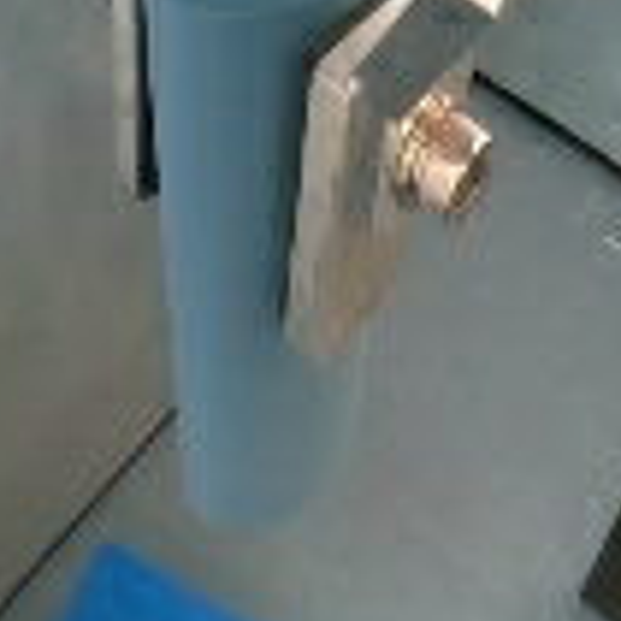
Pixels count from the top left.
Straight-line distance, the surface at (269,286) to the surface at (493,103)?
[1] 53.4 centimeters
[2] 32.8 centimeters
[1] 53.4 centimeters
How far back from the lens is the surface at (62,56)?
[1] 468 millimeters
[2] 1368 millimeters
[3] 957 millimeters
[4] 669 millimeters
[1] 468 millimeters
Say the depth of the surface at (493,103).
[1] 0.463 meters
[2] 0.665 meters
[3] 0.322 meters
[2] 0.665 meters
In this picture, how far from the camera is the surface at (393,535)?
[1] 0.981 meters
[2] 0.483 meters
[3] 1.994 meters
[2] 0.483 meters
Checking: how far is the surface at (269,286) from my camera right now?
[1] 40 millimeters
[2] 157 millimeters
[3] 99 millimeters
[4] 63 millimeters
[2] 157 millimeters
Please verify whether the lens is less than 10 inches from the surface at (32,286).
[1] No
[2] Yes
[1] No
